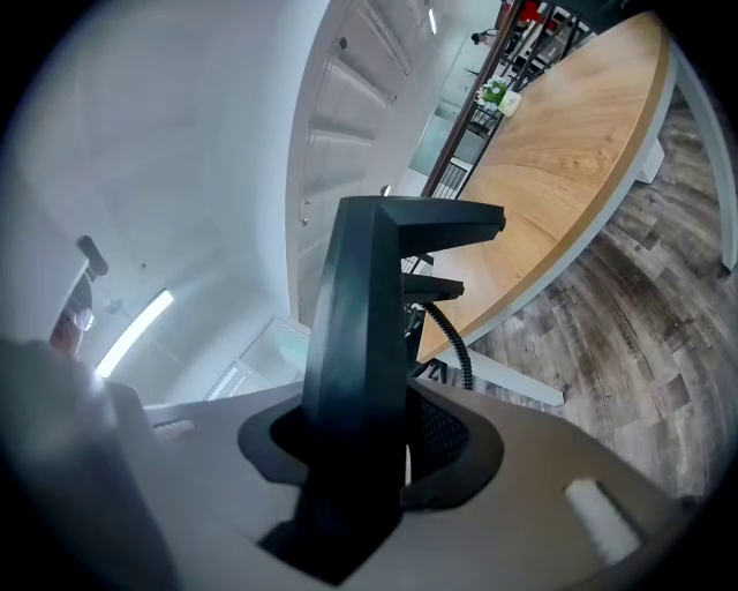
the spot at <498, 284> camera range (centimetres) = 28.0
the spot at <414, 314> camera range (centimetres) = 123.1
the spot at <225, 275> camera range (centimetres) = 209.1
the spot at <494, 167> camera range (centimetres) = 51.7
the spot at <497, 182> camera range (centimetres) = 44.9
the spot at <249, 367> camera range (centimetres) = 222.0
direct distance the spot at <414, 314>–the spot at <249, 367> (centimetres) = 256.5
